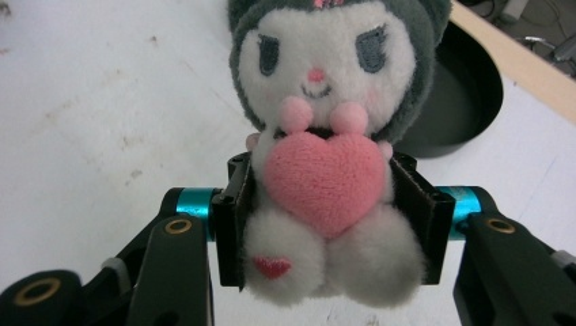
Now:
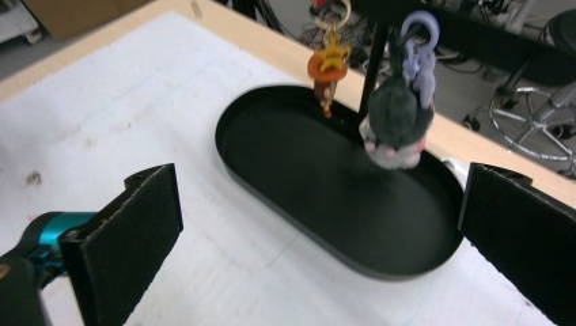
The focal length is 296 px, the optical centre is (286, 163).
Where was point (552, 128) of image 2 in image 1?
hidden
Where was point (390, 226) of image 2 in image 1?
hidden
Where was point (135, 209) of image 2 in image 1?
on the gripper
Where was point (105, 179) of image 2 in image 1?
[93, 23]
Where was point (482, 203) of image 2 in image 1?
on the gripper
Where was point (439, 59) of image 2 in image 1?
out of view
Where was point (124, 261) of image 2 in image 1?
on the gripper
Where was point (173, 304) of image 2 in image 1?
[176, 156]
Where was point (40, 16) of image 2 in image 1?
out of view
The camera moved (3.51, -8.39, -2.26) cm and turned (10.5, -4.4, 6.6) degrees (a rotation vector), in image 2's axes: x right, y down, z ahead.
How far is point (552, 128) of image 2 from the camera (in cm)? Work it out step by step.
Match in image 1: hidden, so can't triangulate
Depth: about 107.4 cm
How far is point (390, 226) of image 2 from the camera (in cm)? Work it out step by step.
Match in image 1: hidden, so can't triangulate
Depth: about 30.6 cm
